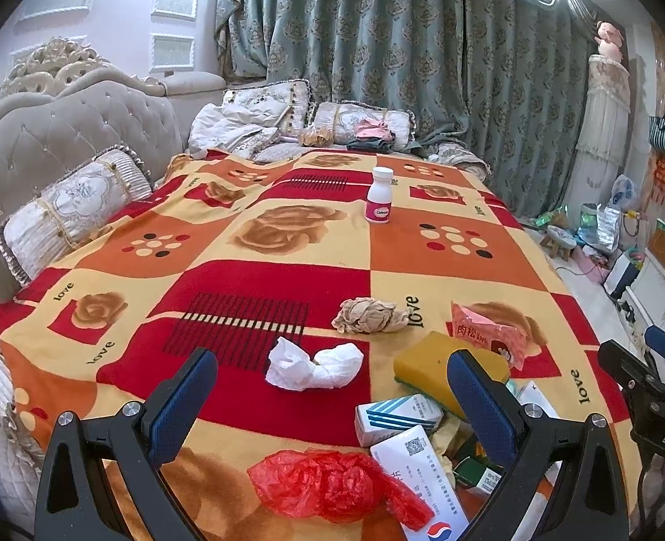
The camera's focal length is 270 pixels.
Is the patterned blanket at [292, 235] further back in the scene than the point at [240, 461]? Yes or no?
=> yes
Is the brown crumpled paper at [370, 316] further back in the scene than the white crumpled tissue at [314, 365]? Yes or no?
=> yes
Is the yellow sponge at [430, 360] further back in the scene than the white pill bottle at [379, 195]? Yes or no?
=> no
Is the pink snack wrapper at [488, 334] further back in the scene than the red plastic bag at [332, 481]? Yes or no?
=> yes
